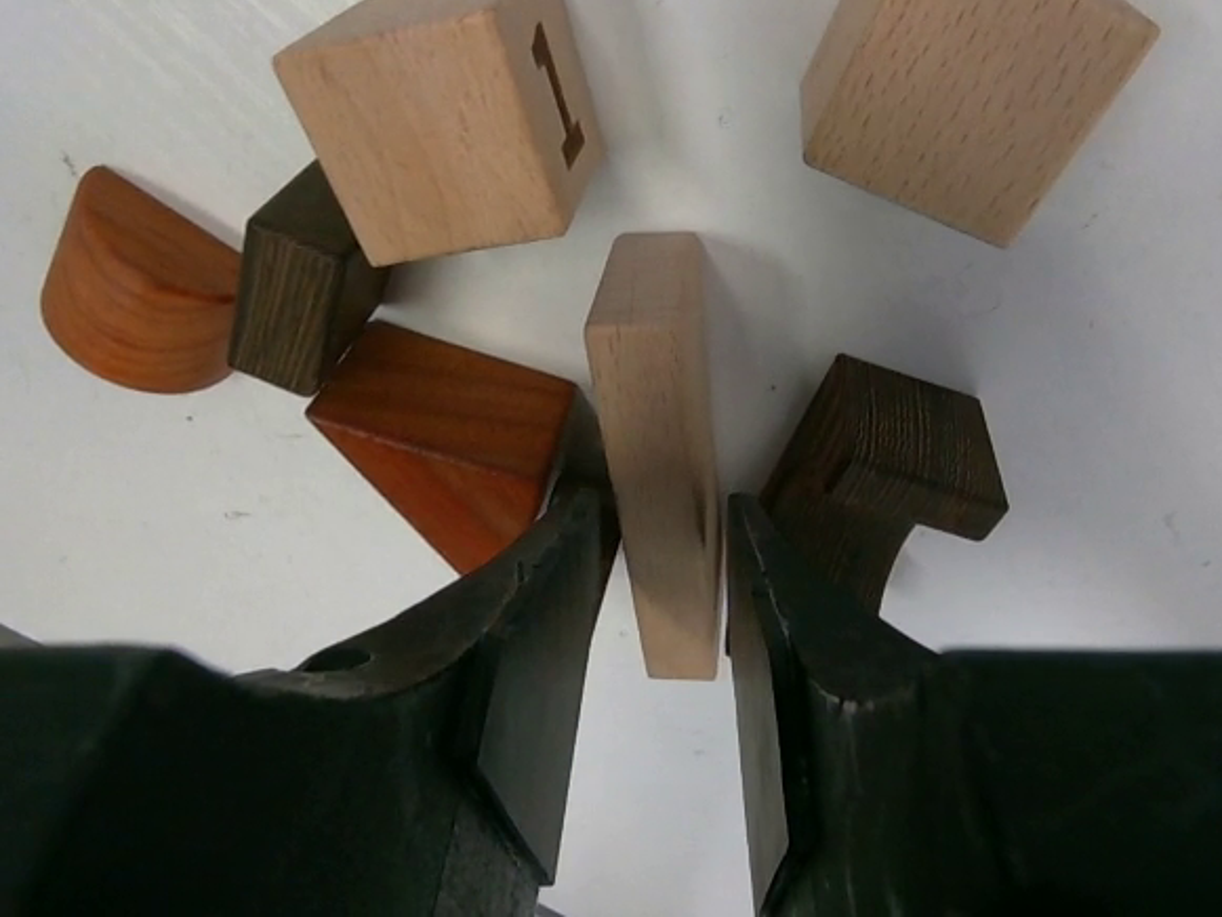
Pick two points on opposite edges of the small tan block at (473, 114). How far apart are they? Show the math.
True size: about 3.9 cm
Edges: (318, 157), (585, 83)
Size in pixels = sqrt((585 - 318)^2 + (157 - 83)^2) = 277 px
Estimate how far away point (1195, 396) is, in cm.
15.2
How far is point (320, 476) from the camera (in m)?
0.189
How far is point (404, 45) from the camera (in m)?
0.097
